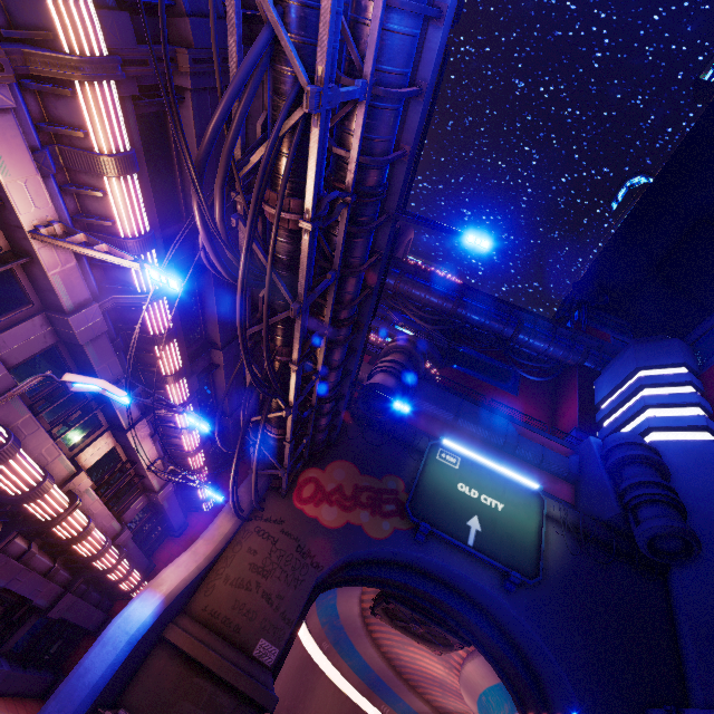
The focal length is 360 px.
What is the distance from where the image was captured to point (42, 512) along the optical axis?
9.66 metres

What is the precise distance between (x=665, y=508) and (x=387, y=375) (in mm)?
16560

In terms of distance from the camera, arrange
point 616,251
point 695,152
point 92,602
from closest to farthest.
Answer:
point 92,602 → point 695,152 → point 616,251

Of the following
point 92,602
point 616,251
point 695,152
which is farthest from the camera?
point 616,251

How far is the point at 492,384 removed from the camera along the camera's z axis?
44.7m

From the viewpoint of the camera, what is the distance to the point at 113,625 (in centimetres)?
1190

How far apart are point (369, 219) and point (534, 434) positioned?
24.9m

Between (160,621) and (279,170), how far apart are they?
16.4 metres

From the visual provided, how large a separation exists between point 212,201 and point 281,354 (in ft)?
18.7

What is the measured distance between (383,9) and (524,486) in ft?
77.0

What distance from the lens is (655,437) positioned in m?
27.3

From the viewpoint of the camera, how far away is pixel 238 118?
6.70 metres

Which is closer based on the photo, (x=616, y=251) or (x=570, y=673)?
(x=570, y=673)

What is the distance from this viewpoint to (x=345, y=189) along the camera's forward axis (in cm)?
987

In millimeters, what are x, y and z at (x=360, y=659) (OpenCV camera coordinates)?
(374, 29006, 34188)

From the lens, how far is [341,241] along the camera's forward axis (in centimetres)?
1091

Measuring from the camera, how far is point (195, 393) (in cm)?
1488

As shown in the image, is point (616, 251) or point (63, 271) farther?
point (616, 251)

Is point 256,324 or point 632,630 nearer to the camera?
point 256,324

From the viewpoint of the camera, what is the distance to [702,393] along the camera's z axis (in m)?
28.7

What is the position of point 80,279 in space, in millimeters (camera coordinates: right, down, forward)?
(-6465, -1816, 8359)

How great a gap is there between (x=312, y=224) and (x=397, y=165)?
4.44m

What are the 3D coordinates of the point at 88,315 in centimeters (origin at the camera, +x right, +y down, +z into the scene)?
(-660, -103, 878)
